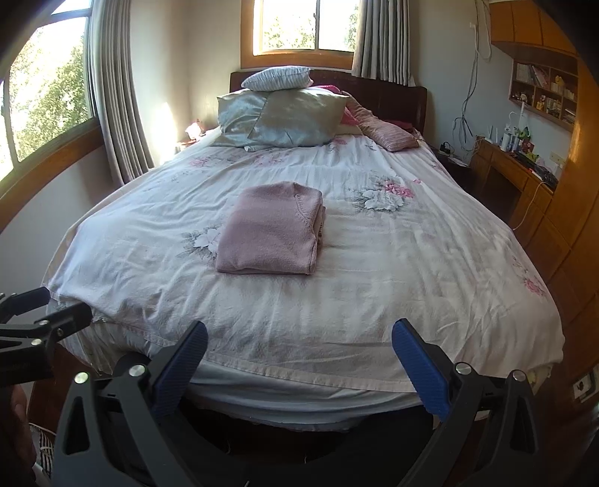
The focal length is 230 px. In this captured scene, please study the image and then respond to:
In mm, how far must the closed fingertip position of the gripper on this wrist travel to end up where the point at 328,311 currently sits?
292

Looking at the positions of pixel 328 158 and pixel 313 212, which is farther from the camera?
pixel 328 158

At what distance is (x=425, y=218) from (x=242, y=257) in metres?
0.549

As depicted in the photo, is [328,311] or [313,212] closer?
[328,311]

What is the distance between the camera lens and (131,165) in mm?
1130

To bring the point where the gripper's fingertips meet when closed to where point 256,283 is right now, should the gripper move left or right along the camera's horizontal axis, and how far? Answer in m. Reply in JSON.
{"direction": "left", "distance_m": 0.089}

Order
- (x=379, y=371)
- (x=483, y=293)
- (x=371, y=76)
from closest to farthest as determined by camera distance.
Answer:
1. (x=379, y=371)
2. (x=483, y=293)
3. (x=371, y=76)

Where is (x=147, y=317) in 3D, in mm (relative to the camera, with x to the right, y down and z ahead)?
(-316, 130, 386)

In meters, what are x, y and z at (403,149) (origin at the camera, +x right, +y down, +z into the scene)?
(0.663, -0.673, 1.247)

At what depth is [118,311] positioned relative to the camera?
37.6cm

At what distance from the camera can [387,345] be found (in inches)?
14.57

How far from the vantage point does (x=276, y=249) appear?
466 millimetres

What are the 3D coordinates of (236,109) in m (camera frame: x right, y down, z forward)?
(-0.365, -0.834, 1.088)

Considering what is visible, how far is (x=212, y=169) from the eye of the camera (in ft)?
2.783

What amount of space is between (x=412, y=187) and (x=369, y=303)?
23.75 inches

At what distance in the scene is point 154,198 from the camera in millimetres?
660

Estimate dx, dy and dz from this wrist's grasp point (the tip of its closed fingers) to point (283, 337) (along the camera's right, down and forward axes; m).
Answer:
(-0.029, 0.107, 0.249)

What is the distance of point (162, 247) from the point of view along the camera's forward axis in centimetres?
50.2

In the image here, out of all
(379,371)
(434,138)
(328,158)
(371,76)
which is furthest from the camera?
(434,138)

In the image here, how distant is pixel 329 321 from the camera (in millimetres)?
395

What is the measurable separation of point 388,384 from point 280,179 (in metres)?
0.701

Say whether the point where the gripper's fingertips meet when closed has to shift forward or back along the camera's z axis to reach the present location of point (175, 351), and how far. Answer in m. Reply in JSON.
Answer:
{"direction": "back", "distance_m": 0.045}

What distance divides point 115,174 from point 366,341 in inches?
60.49

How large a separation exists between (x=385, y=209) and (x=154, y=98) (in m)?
1.956

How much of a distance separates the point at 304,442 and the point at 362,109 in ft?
6.599

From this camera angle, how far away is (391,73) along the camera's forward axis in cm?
142.3
